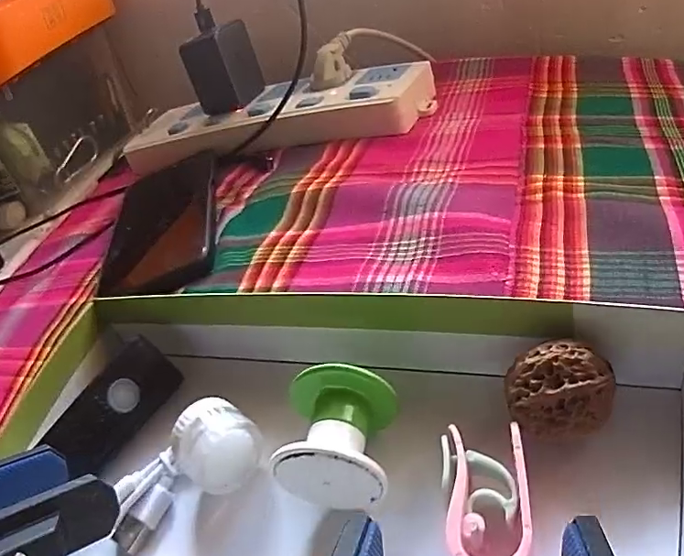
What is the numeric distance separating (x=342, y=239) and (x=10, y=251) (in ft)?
1.18

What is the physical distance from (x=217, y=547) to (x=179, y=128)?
1.157 ft

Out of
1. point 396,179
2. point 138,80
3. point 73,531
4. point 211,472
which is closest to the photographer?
point 73,531

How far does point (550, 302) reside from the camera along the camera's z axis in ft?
0.50

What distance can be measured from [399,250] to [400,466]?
0.376 ft

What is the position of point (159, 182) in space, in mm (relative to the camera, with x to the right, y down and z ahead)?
(-135, -73, 396)

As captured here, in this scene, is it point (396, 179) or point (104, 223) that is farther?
point (104, 223)

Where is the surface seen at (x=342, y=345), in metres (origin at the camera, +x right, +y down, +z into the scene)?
(0.000, 0.023, 0.196)

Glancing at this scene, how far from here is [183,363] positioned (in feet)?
0.78

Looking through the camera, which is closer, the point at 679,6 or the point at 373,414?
the point at 373,414

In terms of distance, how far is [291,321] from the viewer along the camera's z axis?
0.20 meters

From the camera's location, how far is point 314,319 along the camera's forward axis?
19.3 cm

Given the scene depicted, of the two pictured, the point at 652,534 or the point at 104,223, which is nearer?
the point at 652,534

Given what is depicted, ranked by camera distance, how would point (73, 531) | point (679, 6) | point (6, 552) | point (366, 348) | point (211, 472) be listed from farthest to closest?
point (679, 6) > point (366, 348) > point (211, 472) > point (73, 531) > point (6, 552)

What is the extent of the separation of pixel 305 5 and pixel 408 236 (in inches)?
13.59

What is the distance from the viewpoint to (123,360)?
210mm

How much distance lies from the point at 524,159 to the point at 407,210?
77 millimetres

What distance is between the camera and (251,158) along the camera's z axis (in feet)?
1.28

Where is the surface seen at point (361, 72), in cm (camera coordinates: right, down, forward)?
(0.8, -15.5, 40.5)

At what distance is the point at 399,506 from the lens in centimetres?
15.4

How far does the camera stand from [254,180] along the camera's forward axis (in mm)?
362

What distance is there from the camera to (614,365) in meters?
0.15

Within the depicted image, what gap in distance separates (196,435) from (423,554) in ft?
0.26
